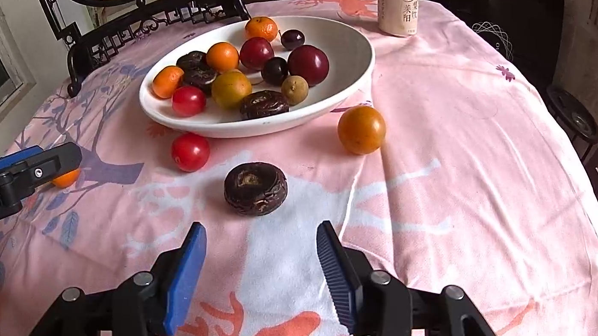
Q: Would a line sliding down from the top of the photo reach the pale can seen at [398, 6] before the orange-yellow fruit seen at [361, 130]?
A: yes
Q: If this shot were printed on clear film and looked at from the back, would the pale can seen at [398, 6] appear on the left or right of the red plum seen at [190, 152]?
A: left
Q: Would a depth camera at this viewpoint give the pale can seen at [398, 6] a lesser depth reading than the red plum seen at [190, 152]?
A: no
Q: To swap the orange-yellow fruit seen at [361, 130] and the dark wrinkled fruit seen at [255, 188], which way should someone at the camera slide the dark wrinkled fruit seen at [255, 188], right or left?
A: right
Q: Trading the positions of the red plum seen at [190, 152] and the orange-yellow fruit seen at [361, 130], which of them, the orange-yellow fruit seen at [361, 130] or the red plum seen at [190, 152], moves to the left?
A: the orange-yellow fruit
